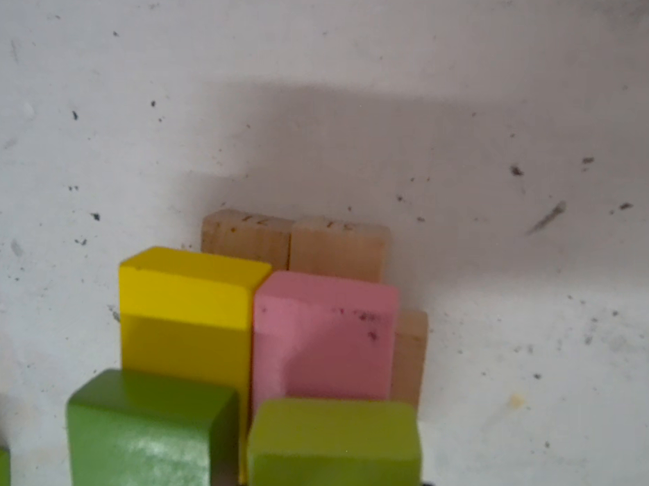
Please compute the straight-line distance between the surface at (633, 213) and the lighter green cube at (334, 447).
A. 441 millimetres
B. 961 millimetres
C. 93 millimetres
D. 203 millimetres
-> C
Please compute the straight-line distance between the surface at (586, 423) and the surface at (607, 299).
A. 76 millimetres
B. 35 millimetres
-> B
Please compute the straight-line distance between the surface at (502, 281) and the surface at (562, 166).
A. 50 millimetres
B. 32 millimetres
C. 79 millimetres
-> B
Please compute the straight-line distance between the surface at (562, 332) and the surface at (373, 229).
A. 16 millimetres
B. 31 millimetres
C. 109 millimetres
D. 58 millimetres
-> D
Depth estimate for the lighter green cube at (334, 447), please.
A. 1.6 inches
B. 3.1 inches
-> B
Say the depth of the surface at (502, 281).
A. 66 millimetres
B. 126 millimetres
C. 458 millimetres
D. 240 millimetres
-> B
